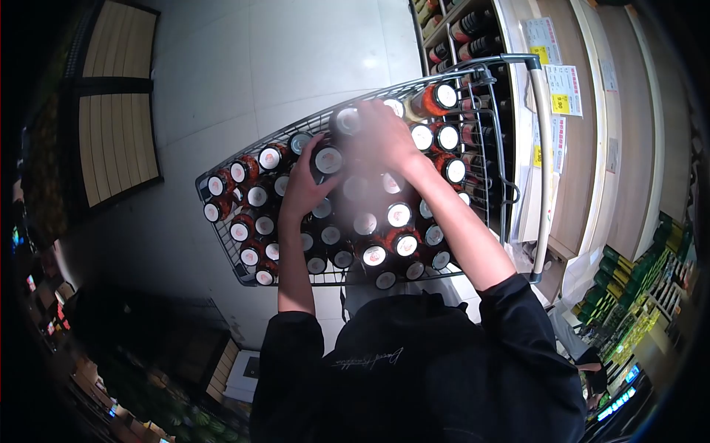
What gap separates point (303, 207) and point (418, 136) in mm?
253

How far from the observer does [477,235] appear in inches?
11.19

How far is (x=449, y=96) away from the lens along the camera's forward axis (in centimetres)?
40.0

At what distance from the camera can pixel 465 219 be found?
290mm

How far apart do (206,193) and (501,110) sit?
89.6cm

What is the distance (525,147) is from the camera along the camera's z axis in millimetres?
476

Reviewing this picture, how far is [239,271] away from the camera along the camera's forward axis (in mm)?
628

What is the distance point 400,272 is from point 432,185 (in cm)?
25.3

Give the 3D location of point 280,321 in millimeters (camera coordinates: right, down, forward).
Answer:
(-154, 195, 369)

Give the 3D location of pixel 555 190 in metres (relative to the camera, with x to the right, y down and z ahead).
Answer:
(0.604, -0.080, 0.526)

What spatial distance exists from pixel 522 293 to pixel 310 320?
36.1cm

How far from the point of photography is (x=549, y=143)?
31.0cm

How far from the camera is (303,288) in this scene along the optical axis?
1.314 feet

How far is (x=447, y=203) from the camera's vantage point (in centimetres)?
30.0

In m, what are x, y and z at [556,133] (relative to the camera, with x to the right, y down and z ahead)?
(0.486, -0.207, 0.388)

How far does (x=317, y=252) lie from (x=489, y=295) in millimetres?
435

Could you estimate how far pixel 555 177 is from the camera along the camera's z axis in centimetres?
51.8
